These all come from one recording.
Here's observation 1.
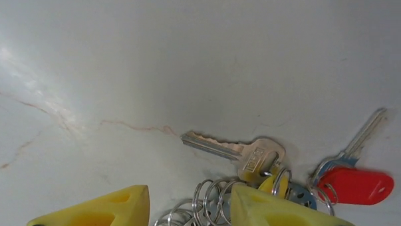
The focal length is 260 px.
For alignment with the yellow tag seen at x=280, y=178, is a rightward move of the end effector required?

Yes.

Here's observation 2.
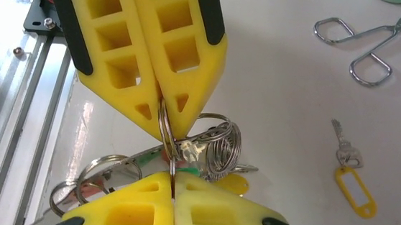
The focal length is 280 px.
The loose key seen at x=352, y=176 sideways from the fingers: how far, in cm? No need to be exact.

right: 18

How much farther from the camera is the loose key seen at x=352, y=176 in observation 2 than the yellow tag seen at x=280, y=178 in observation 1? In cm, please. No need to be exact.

15

